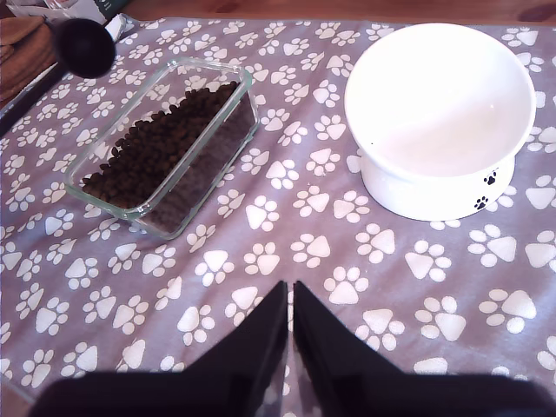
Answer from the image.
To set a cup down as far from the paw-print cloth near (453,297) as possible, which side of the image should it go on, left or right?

Left.

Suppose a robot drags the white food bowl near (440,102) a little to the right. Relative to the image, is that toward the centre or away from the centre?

Away from the centre.

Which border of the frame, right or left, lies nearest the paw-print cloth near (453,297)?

Right.

